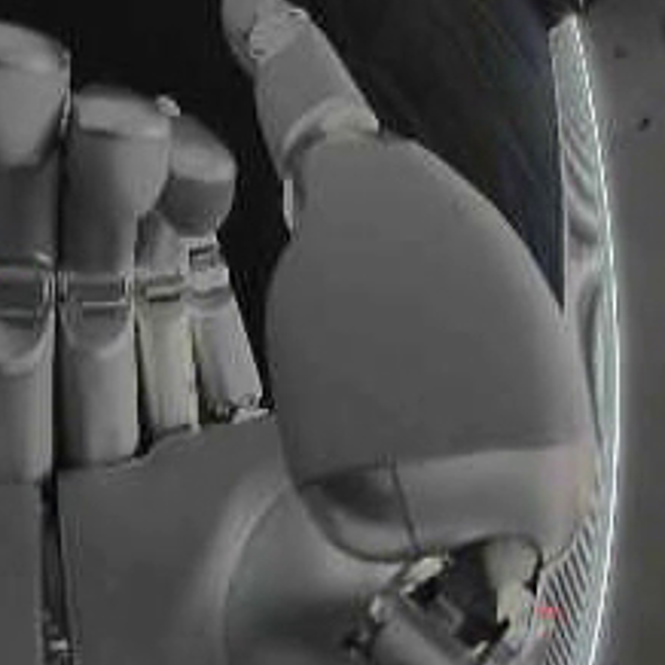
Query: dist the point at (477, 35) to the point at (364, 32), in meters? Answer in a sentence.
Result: The real-world distance between the point at (477, 35) and the point at (364, 32) is approximately 0.725 meters.
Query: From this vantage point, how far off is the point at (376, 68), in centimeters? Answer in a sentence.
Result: The z-distance from the camera to the point at (376, 68) is 101.6 centimeters.
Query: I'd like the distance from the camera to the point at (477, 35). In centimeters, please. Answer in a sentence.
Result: The estimated depth of the point at (477, 35) from the camera is 142.7 centimeters.
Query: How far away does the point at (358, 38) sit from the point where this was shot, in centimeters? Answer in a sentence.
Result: The point at (358, 38) appears at a camera distance of 97.6 centimeters.
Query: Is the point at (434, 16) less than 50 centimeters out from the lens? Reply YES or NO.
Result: NO.
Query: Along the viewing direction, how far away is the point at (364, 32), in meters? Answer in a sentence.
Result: From where the picture was taken, the point at (364, 32) is about 0.993 meters away.
